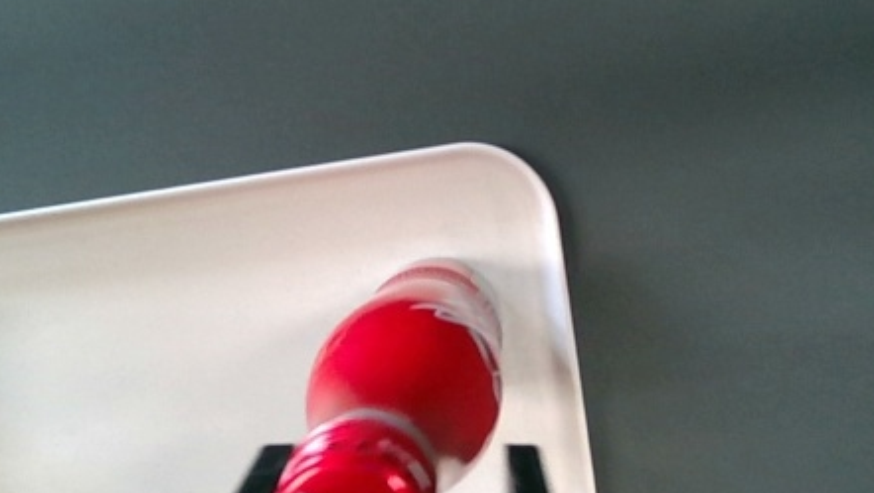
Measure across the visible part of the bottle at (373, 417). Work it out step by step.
Real size ≈ 4.1 cm
Edges: (309, 379), (464, 472)
Size in pixels = √((464 − 309)² + (472 − 379)²) = 181 px
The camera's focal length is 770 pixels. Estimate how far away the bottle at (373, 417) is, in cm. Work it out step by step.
Distance = focal length × real size / size in pixels = 770 × 4.1 / 181 = 17.4 cm
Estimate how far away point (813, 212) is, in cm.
29.7
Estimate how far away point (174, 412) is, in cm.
31.6
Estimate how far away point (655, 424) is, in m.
0.303
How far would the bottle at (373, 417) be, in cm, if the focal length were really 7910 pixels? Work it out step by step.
Distance = focal length × real size / size in pixels = 7910 × 4.1 / 181 = 179.2 cm
